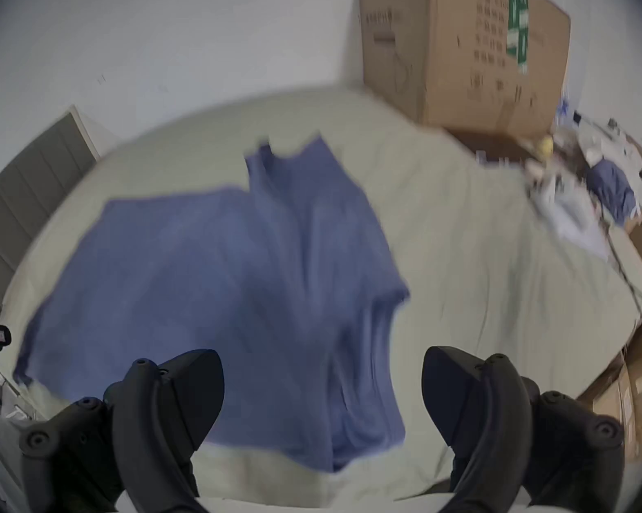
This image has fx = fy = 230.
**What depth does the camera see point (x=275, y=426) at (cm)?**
16.9 centimeters.

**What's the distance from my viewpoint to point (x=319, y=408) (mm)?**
173 millimeters.

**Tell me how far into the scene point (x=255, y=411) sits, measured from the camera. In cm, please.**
17.7 centimeters.

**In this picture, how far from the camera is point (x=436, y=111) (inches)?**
17.7 inches.

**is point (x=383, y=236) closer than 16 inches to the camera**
Yes.

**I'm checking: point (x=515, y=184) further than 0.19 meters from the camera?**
Yes.

